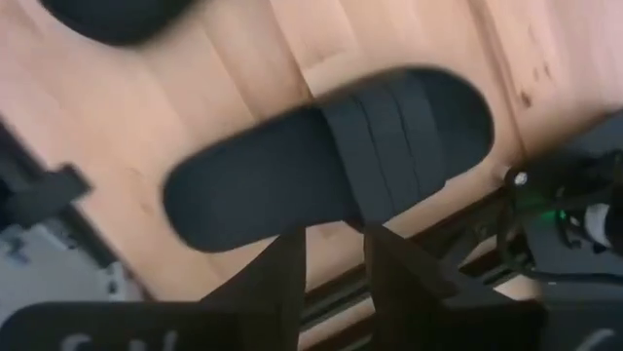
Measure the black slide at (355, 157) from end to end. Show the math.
Real size ~ 24.7 cm
Edges: (178, 232), (485, 104)
Apparent size = sqrt((485 - 178)**2 + (232 - 104)**2) = 333 px
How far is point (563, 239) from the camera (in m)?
0.267
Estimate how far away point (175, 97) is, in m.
0.229
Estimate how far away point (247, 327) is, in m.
0.035
